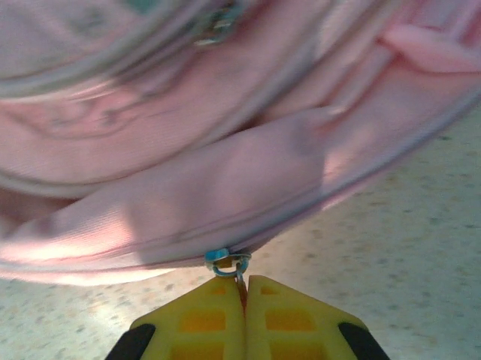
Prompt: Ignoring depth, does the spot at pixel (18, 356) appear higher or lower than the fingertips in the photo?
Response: lower

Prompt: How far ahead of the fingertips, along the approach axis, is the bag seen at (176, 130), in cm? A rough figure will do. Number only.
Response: 3

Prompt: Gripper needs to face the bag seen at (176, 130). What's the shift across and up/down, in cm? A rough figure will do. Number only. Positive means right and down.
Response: (-2, -4)

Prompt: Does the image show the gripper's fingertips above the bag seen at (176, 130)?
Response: no

